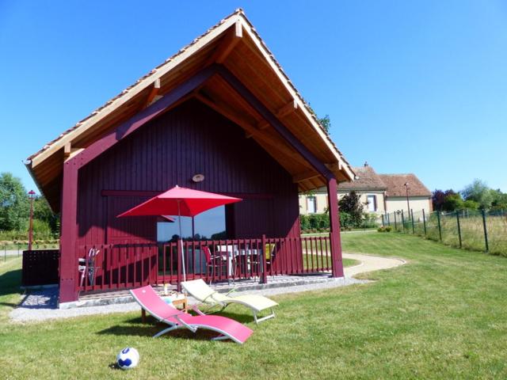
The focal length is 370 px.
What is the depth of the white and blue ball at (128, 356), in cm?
381.4
